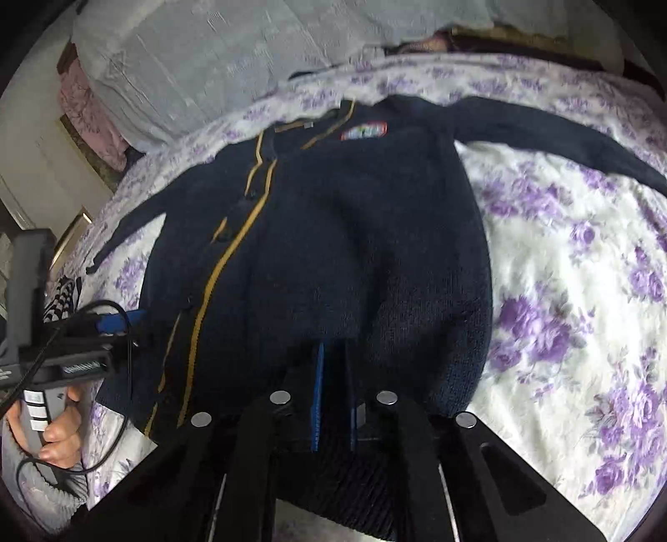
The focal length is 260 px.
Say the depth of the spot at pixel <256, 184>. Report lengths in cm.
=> 21.8 cm.
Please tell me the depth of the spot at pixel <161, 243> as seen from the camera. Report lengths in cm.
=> 24.1 cm.
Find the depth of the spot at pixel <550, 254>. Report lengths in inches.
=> 4.0 in or so.
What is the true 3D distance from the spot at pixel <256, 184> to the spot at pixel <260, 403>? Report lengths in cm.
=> It's about 20.1 cm.
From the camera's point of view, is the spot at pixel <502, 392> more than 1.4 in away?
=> Yes.
